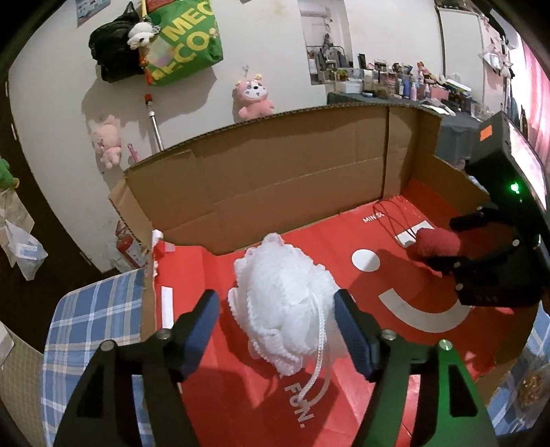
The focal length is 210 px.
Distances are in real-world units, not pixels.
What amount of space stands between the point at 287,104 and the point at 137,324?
44.16 inches

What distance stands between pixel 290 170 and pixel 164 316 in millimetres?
178

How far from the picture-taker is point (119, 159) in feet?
2.508

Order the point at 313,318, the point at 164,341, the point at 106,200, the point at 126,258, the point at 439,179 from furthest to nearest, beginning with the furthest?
the point at 126,258 → the point at 106,200 → the point at 439,179 → the point at 313,318 → the point at 164,341

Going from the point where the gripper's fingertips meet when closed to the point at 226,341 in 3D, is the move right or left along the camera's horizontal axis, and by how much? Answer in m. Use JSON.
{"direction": "left", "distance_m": 0.041}

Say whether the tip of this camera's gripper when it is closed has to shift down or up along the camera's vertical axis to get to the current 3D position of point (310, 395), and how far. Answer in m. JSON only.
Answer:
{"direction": "down", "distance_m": 0.084}

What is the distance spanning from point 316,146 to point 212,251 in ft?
0.523

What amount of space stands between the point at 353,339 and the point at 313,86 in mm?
1204

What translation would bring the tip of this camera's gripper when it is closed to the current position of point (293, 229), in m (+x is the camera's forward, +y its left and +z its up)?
(0.124, -0.022, 0.046)

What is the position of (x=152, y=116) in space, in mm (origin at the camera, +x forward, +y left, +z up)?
(718, 561, 558)

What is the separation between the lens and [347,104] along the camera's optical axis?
6.59 inches

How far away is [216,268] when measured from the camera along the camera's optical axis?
0.225 meters

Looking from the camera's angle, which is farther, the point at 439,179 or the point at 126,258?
the point at 126,258

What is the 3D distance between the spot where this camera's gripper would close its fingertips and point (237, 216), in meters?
0.110

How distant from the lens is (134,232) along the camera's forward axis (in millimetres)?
148

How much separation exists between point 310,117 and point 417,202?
20.3cm

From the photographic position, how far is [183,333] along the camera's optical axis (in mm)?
75

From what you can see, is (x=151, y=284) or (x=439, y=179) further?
(x=439, y=179)

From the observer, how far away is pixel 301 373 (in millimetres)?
141

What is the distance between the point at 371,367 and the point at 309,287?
6.4 centimetres

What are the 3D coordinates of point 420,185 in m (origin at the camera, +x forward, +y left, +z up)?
(0.250, -0.214, 0.079)

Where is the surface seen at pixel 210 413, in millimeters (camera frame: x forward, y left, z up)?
(106, 46, -124)

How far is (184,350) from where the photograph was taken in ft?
0.219

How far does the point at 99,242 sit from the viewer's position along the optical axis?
107.3cm

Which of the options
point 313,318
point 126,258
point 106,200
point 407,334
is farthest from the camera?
point 126,258

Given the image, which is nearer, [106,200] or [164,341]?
[164,341]

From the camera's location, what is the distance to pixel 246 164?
183 millimetres
